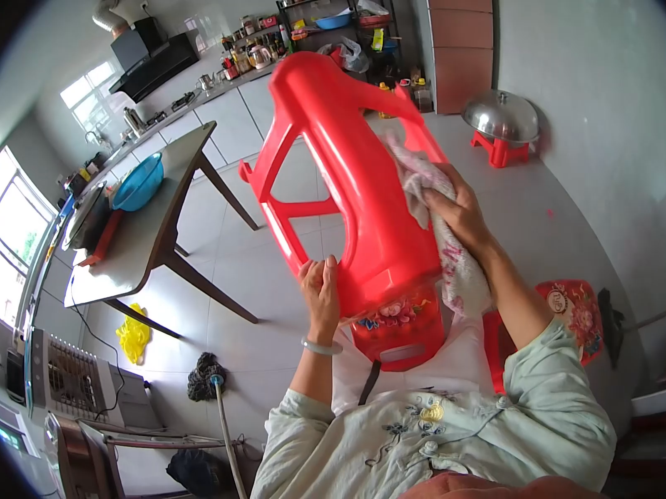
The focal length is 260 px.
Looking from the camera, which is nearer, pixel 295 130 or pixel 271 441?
pixel 271 441

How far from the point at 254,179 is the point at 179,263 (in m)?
0.558

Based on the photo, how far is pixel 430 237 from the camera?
326 mm

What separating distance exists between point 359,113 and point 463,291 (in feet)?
1.012

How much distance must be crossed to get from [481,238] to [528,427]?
0.802ft

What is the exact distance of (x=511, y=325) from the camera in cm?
31.4

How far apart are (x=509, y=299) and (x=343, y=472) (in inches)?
12.17

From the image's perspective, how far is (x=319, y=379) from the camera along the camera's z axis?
38.2 cm

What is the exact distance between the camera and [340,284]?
38.9 centimetres

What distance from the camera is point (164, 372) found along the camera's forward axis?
137.7 cm

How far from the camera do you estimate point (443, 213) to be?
1.009 feet

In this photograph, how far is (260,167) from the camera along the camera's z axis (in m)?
0.475

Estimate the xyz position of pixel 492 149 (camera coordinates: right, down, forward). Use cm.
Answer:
(109.7, -70.9, 144.6)

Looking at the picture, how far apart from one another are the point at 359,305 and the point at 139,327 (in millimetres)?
1951

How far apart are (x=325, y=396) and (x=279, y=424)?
0.362ft

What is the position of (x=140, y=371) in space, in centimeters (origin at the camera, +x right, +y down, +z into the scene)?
(-144.8, 88.1, 134.8)

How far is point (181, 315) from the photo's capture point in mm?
1703

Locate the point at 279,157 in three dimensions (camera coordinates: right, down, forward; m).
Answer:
(-0.097, -0.164, 0.436)

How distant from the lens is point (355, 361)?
24.83 inches

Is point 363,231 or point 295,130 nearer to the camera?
point 363,231
